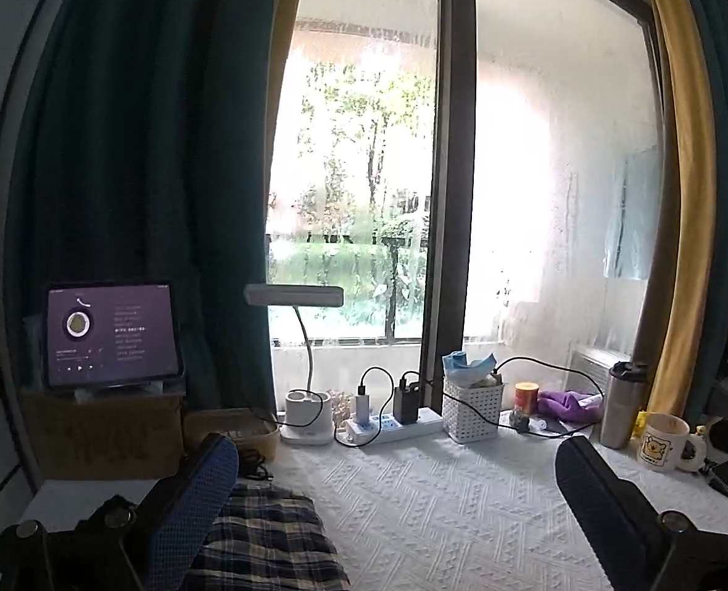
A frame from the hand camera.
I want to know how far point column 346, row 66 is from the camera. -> 68.9 centimetres
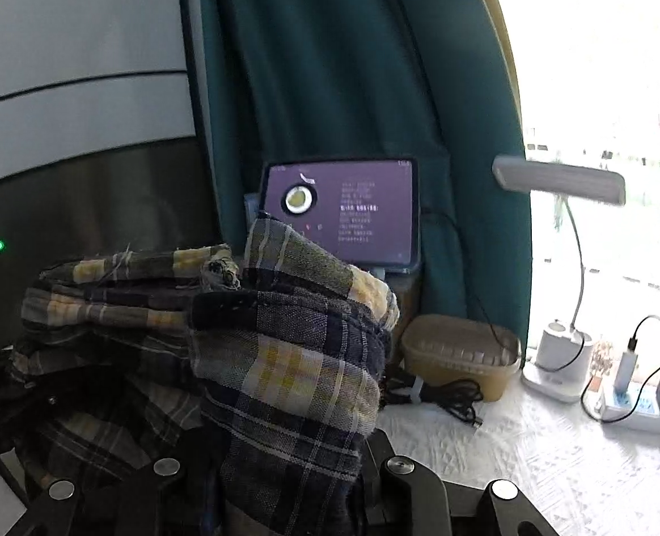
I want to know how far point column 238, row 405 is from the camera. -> 7.5 centimetres
